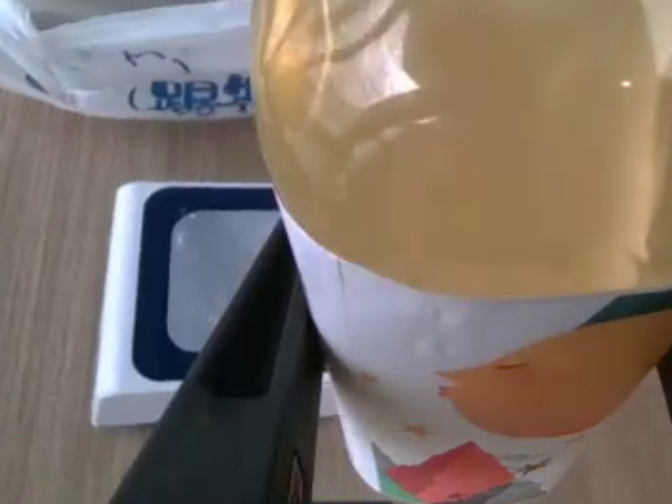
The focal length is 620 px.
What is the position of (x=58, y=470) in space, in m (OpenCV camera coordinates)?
(-0.103, 0.082, 0.252)

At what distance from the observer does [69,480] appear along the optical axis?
251mm

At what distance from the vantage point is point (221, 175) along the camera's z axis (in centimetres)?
33.1

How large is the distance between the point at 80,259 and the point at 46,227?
0.021 meters

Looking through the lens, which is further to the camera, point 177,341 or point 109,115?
point 109,115

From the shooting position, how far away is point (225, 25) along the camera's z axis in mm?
303

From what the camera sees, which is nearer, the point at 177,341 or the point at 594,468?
the point at 177,341

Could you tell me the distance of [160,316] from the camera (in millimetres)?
243

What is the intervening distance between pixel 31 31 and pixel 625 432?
0.359m

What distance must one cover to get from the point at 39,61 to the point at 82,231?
8.8cm

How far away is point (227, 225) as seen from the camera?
10.21 inches

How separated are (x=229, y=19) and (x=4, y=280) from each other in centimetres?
15.1

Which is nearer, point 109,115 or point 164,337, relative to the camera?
point 164,337

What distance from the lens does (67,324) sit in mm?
277

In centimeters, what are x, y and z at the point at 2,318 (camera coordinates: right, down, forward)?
(-13.3, 2.7, 27.2)

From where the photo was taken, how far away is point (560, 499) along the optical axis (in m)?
0.301

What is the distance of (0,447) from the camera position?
0.823 ft

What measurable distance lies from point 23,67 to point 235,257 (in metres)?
0.156

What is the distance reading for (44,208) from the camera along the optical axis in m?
0.298

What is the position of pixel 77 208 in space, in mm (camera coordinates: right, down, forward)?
(-116, -20, 302)

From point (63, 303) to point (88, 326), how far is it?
14mm
